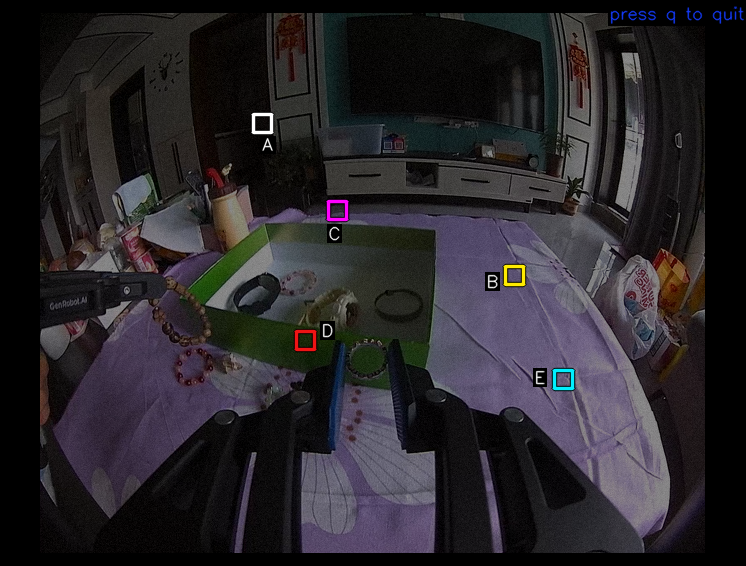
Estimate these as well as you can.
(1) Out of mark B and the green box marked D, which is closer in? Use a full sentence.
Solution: Comparing mark B with the green box marked D, the nearer to the camera is the green box marked D.
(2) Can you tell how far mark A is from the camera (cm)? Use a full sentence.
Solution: In camera coordinates, mark A has a depth of 299.5 cm.
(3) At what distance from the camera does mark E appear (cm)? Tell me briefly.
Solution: Measured from the camera, mark E is 20.7 cm away.
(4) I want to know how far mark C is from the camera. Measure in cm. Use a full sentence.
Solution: Judging by eye, mark C is 186.8 cm from the camera.
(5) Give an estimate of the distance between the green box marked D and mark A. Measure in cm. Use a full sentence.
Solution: The actual distance between the green box marked D and mark A is close to 397.2 cm.
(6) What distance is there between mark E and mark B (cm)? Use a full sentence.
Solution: The straight-line distance between mark E and mark B is 20.1 cm.
